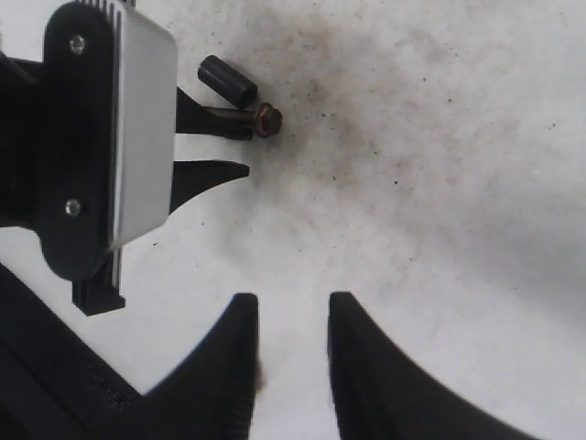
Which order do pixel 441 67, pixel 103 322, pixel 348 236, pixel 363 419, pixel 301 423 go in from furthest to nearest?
1. pixel 103 322
2. pixel 301 423
3. pixel 348 236
4. pixel 441 67
5. pixel 363 419

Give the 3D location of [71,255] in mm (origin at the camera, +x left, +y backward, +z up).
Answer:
(65, -132, -16)

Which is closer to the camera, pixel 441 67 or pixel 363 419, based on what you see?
pixel 363 419

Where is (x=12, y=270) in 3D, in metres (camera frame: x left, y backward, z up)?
(0.256, -0.410, -0.065)

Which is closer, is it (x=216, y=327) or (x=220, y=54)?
(x=216, y=327)

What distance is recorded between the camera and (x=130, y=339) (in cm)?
35.7

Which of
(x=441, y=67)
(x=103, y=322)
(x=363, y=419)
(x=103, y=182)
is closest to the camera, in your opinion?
(x=363, y=419)

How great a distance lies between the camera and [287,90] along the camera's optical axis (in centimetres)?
26.6

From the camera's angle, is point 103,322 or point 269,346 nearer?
point 269,346

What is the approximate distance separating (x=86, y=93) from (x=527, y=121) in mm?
192

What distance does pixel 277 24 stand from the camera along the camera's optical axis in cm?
26.1

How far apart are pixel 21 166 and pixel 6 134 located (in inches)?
0.46

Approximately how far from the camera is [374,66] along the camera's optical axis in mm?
242

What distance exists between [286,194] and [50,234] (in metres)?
0.16

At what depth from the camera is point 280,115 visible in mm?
266

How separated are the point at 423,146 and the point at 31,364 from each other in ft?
1.28

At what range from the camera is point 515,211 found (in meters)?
0.22

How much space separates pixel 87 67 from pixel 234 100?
14.8 centimetres

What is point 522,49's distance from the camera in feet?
0.69

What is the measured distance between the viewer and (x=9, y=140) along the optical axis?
0.481 feet

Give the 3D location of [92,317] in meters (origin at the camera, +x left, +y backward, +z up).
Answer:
(0.166, -0.372, -0.097)

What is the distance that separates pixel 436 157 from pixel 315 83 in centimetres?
8.0

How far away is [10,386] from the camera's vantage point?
42.1cm
